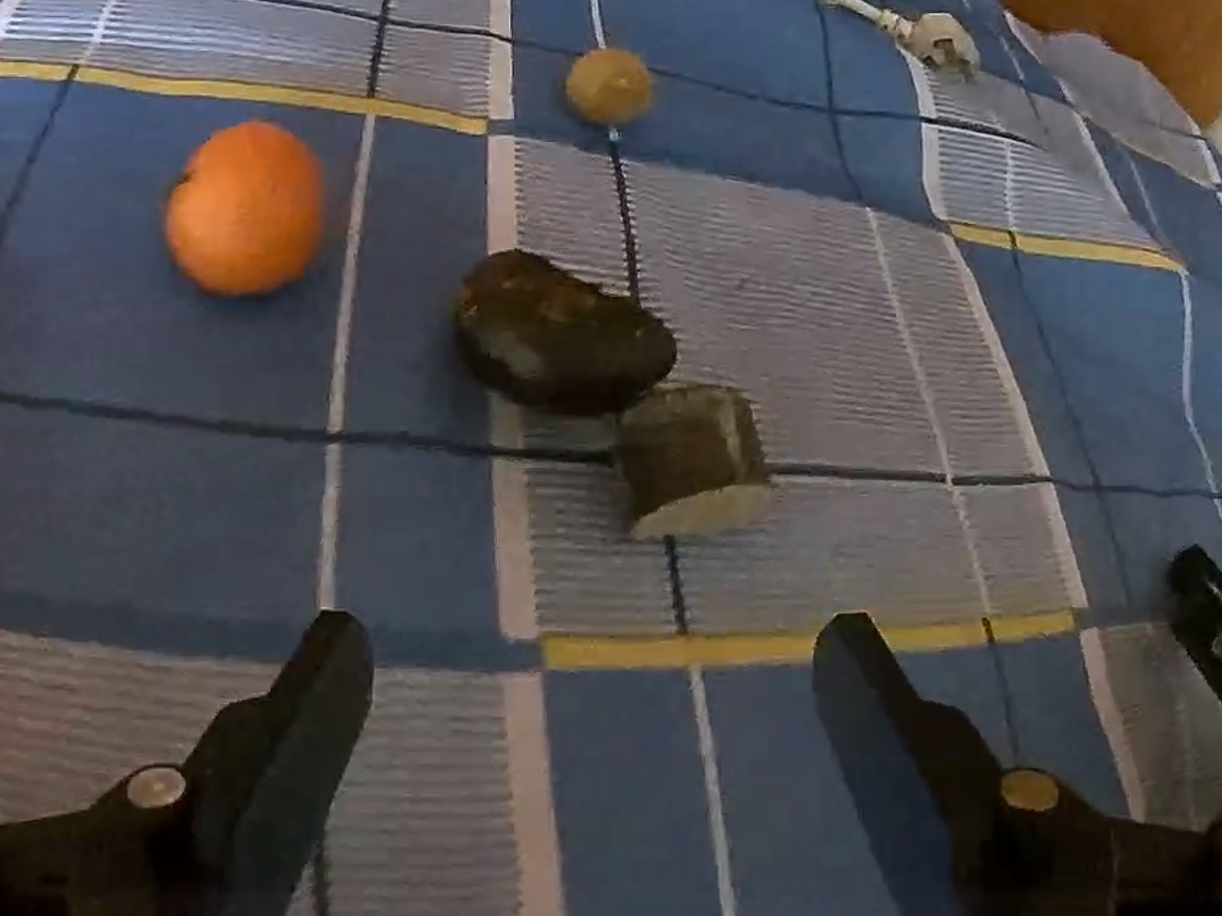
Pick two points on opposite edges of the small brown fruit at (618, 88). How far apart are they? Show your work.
True span ≈ 2.8 cm
Edge pixels: (563, 88), (652, 88)
Span in the image = 652 - 563 = 89 px
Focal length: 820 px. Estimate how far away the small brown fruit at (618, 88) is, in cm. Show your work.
Depth = focal length × true span / span in the image = 820 × 2.8 / 89 = 25.8 cm
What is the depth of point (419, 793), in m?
0.14
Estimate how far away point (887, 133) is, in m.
0.30
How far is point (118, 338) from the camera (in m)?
0.16
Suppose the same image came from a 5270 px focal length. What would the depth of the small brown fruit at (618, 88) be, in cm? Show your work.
Depth = focal length × true span / span in the image = 5270 × 2.8 / 89 = 165.8 cm
